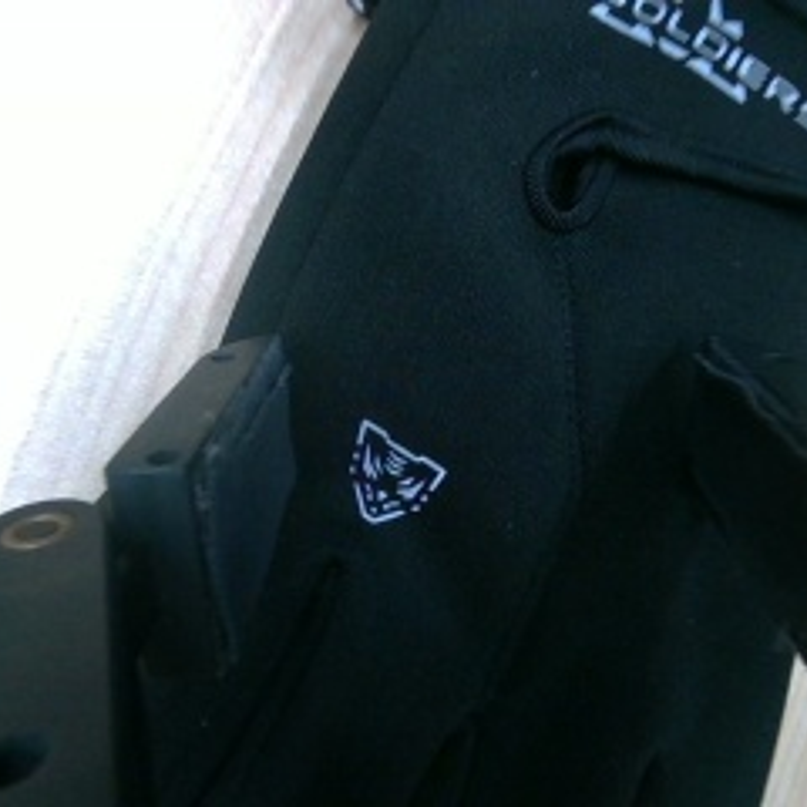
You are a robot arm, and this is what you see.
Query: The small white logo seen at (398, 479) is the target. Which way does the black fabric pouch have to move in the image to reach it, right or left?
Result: left
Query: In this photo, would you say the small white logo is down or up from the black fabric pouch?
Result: down
